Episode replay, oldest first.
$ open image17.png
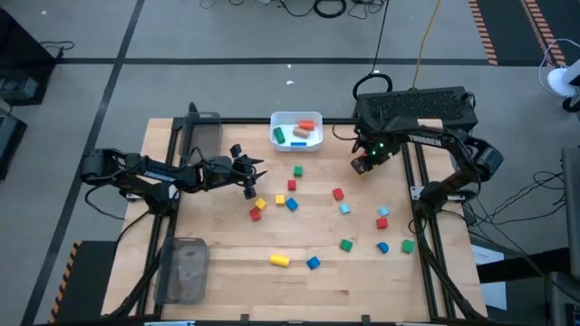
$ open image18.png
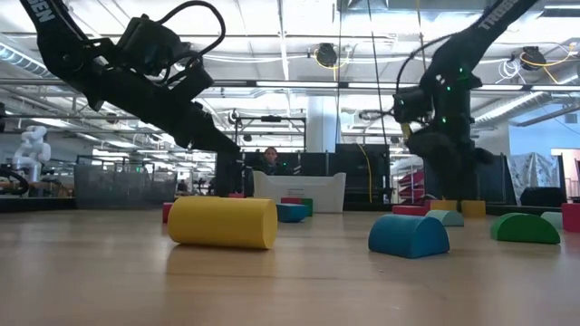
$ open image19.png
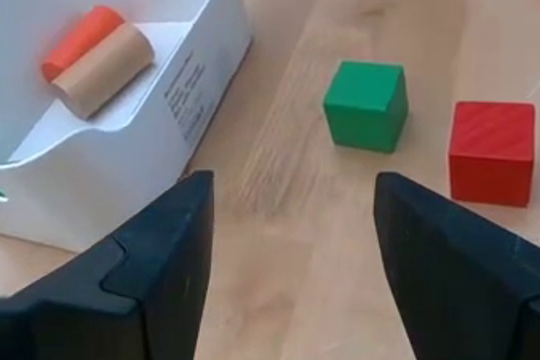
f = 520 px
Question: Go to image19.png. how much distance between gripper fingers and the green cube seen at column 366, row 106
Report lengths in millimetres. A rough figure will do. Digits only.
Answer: 128

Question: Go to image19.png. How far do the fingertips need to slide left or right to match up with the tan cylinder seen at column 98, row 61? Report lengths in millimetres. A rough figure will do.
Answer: 102 to the left

